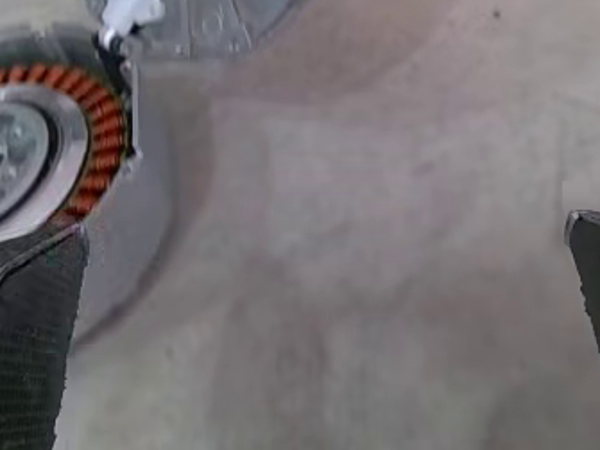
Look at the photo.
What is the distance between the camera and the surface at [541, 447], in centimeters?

Maybe 11.9cm.

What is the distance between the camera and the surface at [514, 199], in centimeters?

Maybe 15.0cm.

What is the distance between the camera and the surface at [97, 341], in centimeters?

Maybe 15.1cm.

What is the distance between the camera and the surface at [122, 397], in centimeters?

Maybe 14.2cm.

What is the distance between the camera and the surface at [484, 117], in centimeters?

Maybe 16.5cm.

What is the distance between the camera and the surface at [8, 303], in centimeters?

Maybe 7.5cm.

